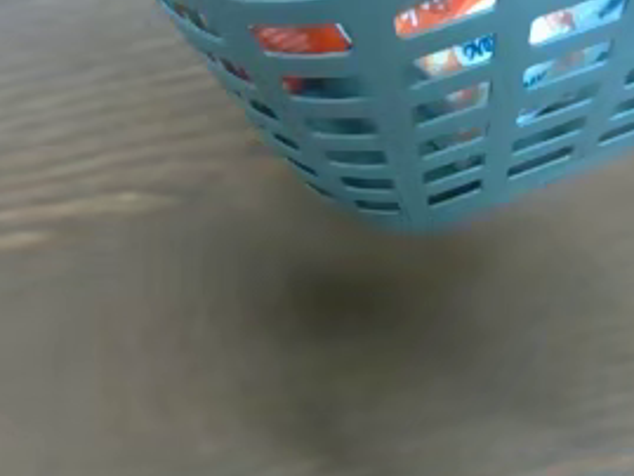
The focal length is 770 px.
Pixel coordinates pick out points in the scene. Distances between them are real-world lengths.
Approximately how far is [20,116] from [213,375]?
17.4 centimetres

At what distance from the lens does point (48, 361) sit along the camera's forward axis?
0.343 meters

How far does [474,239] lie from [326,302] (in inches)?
2.75

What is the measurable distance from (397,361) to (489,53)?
151 millimetres

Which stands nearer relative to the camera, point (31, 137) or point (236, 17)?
point (236, 17)

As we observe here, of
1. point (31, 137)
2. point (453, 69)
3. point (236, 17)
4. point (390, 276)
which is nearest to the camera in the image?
point (236, 17)

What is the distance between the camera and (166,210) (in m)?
0.363

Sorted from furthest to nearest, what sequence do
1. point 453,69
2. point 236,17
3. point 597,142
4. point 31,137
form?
point 31,137 → point 597,142 → point 453,69 → point 236,17

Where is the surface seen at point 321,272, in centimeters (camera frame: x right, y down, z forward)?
(0.3, 1.5, 33.6)

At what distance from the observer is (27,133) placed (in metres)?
0.396

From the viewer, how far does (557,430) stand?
290 mm

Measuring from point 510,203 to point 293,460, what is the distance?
5.63 inches

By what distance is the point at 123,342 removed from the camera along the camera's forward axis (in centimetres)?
34.0

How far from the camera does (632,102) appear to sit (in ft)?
0.861

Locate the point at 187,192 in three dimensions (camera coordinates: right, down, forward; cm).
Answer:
(-5.9, -2.1, 36.5)

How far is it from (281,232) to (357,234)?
0.034m

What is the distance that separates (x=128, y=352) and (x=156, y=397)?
25 millimetres

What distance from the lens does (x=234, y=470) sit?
309 mm

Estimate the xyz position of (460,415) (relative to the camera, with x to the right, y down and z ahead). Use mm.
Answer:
(58, 71, 300)

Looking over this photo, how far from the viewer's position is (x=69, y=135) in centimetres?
39.0

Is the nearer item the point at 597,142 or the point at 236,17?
the point at 236,17

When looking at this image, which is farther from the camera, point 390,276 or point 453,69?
point 390,276

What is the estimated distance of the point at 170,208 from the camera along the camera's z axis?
363mm
